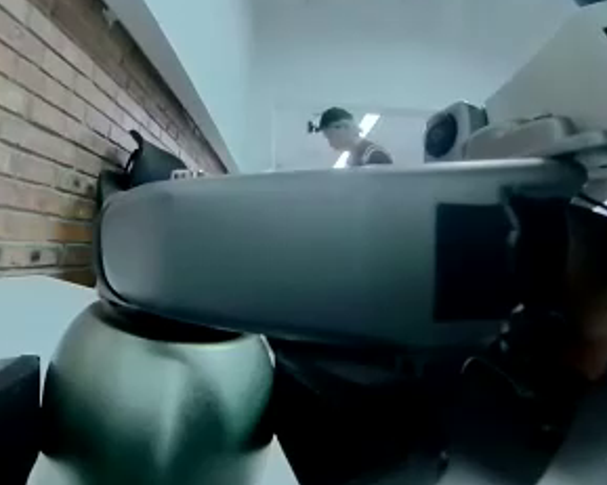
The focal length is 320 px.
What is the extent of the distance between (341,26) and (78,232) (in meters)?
2.869

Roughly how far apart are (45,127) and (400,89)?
2811 millimetres

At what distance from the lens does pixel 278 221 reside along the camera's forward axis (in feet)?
0.187

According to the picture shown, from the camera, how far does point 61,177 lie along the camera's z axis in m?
0.542

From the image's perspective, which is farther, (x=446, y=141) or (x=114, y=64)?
(x=114, y=64)

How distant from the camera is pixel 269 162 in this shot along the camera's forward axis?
2.678m

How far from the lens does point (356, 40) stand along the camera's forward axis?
2.626 meters

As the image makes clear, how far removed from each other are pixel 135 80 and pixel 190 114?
0.579m

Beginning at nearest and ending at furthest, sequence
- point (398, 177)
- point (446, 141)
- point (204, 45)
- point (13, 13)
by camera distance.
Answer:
point (398, 177), point (446, 141), point (13, 13), point (204, 45)

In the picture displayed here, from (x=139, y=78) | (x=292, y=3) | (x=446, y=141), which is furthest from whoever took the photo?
(x=292, y=3)

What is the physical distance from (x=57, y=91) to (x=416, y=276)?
0.738m

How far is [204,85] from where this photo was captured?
1152mm

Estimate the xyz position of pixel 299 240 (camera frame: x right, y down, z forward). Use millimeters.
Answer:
(-1, 0, 57)

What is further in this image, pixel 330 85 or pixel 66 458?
pixel 330 85

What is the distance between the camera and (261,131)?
263.1cm

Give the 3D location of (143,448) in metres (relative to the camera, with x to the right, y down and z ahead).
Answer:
(-0.041, 0.063, 0.078)

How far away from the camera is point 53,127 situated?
48.6 centimetres

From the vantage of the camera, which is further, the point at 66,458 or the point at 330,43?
the point at 330,43

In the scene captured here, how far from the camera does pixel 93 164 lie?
664 millimetres

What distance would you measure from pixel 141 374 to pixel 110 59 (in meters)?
0.910

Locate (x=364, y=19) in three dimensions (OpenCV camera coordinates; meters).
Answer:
(0.680, -1.898, 2.609)

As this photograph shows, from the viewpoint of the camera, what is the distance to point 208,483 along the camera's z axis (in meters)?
0.090

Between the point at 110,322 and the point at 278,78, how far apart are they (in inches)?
113.77
